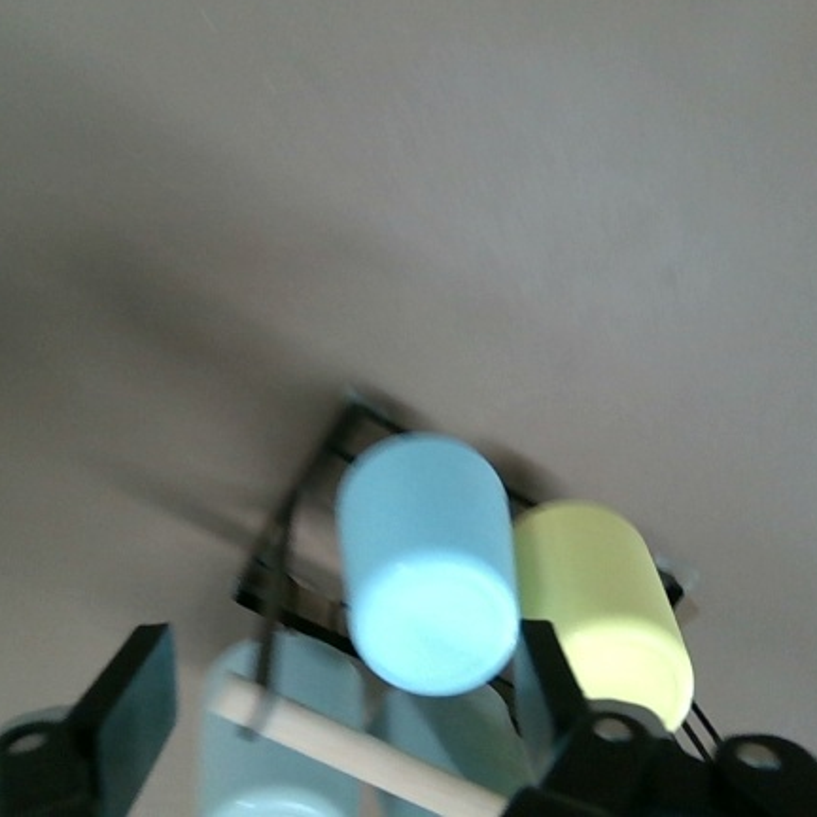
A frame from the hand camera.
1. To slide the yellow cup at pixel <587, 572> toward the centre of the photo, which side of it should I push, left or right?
right
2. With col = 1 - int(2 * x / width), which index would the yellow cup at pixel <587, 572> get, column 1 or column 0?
column 0
